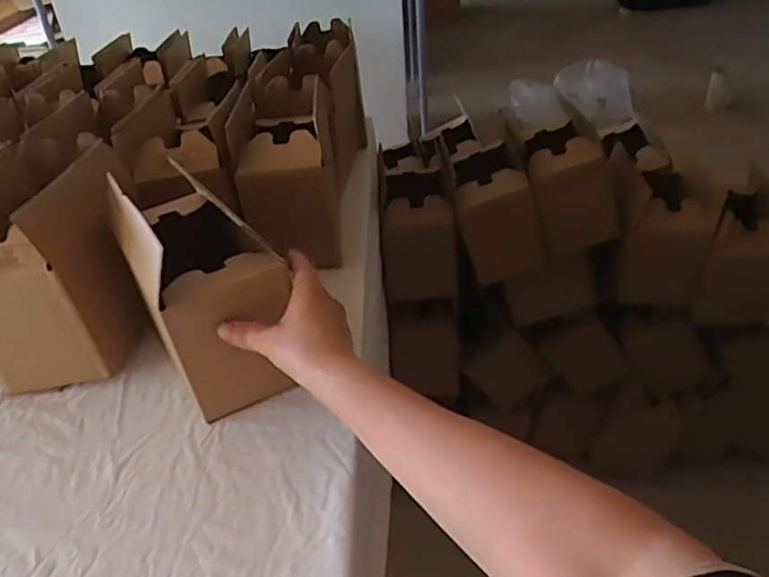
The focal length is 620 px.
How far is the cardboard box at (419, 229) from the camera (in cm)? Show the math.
Endpoints: (411, 155), (422, 301)
Physical size ≈ 28.0 cm
Size in pixels = √((422 - 411)² + (301 - 155)²) = 146 px
Depth = focal length × physical size / size in pixels = 620 × 28.0 / 146 = 118.9 cm
